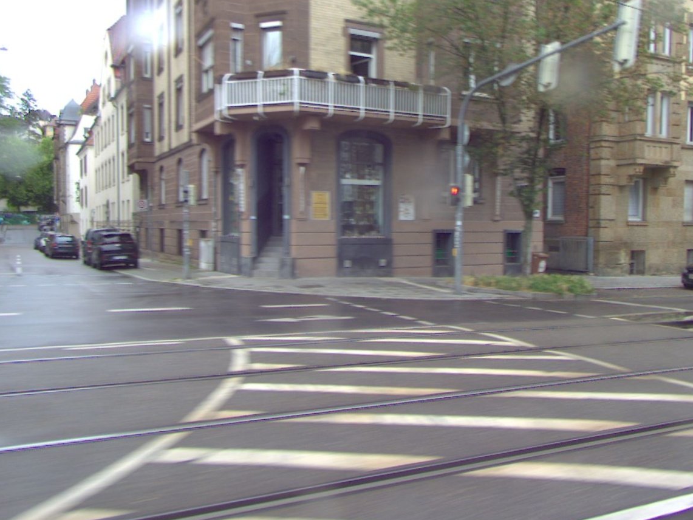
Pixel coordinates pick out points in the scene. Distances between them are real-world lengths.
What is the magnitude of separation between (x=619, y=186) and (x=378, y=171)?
38.8 feet

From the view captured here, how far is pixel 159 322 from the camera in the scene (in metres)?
9.50

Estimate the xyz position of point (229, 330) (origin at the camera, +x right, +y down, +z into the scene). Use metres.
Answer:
(-1.79, 1.02, 9.06)

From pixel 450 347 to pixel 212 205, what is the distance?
1521 centimetres

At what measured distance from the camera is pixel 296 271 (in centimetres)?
1841

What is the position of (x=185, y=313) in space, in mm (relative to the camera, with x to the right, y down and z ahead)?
(-2911, 922, 10649)

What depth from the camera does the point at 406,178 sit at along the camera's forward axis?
20.5m

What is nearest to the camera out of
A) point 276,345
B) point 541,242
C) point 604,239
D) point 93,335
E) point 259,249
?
point 276,345

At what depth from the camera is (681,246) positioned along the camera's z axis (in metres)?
28.4

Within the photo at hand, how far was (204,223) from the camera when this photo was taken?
22731 mm

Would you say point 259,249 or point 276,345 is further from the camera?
point 259,249

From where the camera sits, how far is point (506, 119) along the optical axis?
61.4 ft

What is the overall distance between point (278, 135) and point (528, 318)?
1141cm

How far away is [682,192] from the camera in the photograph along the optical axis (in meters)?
28.4

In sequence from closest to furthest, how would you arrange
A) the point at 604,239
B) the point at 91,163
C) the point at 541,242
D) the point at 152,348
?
the point at 152,348 < the point at 604,239 < the point at 541,242 < the point at 91,163

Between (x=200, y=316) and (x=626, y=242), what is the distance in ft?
71.5

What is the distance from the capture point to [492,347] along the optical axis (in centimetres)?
819

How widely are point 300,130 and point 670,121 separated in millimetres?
16995

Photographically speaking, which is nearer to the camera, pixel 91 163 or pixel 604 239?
pixel 604 239

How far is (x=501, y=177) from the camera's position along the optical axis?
22618 millimetres

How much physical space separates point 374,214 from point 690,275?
11693 millimetres

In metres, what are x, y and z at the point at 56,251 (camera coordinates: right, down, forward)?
(-18.19, -0.54, 36.49)

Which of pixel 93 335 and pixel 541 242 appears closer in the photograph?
pixel 93 335
